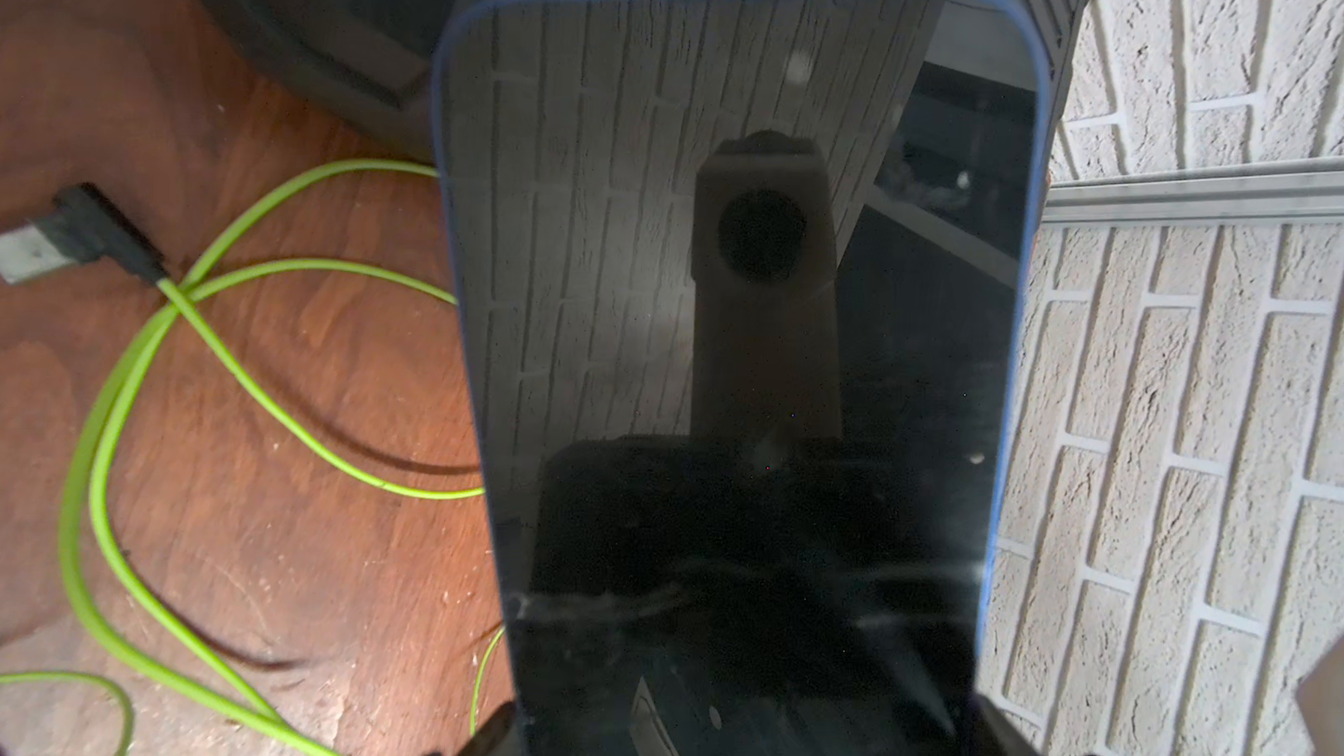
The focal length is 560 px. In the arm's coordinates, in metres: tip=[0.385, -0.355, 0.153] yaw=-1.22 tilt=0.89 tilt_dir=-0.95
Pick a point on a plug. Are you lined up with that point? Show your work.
Plug: pixel (89, 229)
Spot straight below the gripper: (749, 712)
Gap right in the image ≈ -0.057 m
Gap up in the image ≈ 0.076 m
Image right, in the arm's axes = (cos(yaw), sin(yaw)) = (cos(-1.22), sin(-1.22)) = (0.344, -0.939)
Image up, in the arm's axes = (-sin(yaw), cos(yaw)) = (0.939, 0.344)
Move = gap right × image right + gap up × image up = -0.057 × (0.344, -0.939) + 0.076 × (0.939, 0.344) = (0.052, 0.080) m
Target = tip + move = (0.385, -0.355) + (0.052, 0.080) = (0.437, -0.275) m
Length of the move = √(0.052² + 0.080²) = 0.095 m
Lined up (within 0.02 m)? 0.095 ≥ 0.02, so no
